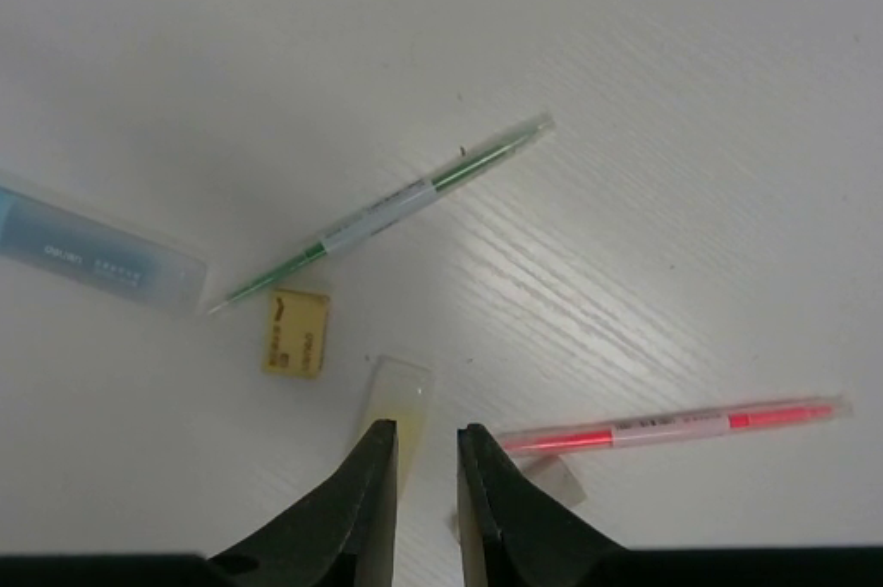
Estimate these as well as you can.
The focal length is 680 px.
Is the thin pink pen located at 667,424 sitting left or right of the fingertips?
Right.
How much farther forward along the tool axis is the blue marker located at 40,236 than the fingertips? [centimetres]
11.6 cm.
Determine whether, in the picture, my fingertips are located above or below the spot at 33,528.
Above.
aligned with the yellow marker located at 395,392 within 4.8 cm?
No.
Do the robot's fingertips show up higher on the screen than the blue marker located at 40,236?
No.
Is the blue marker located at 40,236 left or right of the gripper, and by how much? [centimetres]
Left: 14.7 cm.
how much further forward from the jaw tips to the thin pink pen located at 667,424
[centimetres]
7.2 cm.
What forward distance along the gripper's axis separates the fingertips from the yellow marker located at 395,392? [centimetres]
8.3 cm.
